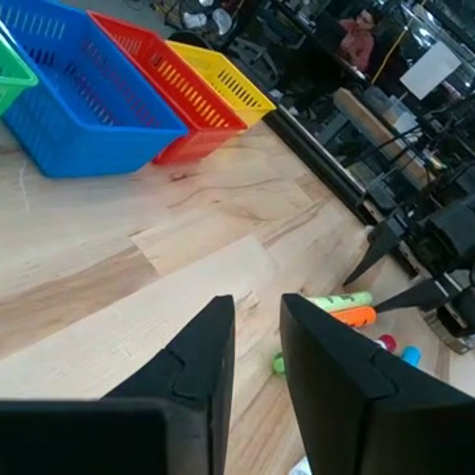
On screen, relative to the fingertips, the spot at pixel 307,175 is higher.
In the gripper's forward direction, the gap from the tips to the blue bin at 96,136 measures 171mm.
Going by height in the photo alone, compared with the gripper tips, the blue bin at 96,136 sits higher.
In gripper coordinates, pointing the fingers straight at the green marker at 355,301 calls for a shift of 121mm to the right and 144mm down.
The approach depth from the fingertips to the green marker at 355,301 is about 280mm.
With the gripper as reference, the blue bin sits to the left.
